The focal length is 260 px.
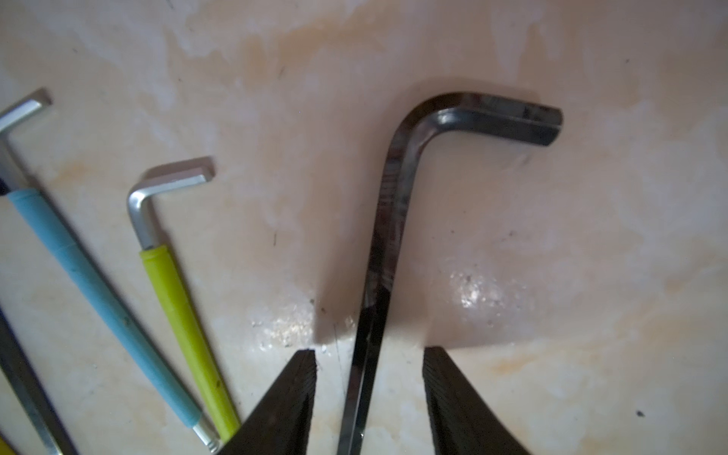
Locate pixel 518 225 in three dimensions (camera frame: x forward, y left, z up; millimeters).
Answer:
(90, -54, 0)

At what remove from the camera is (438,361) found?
0.089 m

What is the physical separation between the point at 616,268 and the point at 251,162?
5.30 inches

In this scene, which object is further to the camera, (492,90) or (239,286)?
(239,286)

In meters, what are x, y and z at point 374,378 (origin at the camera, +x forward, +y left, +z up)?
(0.106, -0.004, -0.060)

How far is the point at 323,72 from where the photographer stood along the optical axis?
0.081 meters

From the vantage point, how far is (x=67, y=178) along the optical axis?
0.094 meters

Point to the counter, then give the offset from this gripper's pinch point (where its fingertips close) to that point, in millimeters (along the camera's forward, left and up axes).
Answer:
[552, 276], offset (-1, -68, 33)

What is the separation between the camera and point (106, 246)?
100 millimetres

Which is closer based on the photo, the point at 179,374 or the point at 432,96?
the point at 432,96

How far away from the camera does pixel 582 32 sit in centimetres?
7.5

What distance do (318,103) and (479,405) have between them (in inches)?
3.76

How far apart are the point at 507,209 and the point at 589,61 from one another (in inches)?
1.82

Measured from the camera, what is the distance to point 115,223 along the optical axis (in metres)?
0.097

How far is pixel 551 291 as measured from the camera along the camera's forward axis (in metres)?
0.095

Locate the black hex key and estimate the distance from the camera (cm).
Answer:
(393, 205), 8.7 cm

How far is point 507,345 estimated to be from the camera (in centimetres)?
10.1

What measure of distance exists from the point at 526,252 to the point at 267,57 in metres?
0.108
